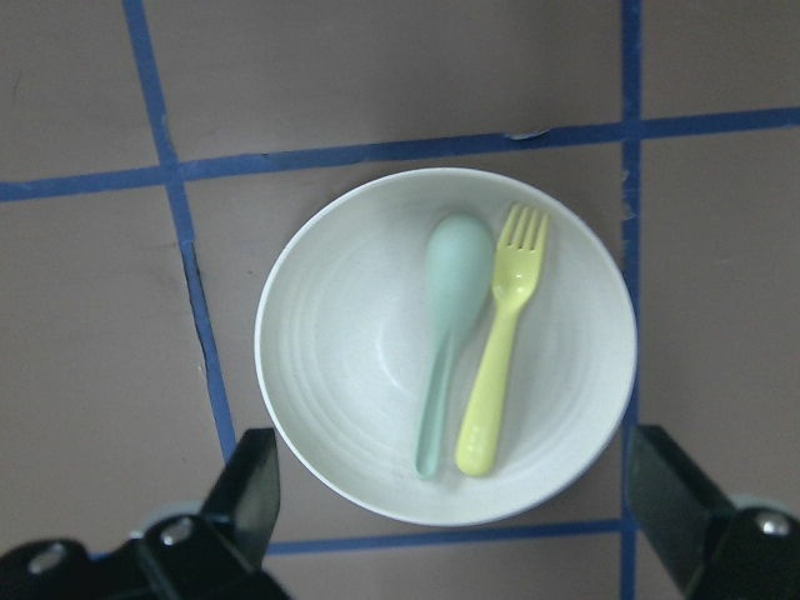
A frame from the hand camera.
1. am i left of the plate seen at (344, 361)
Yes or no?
no
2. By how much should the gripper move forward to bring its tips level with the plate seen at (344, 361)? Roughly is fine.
0.17 metres along the approach axis.
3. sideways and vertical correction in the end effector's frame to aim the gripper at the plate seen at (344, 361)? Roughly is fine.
You'd move 0.05 metres left and 0.03 metres down.
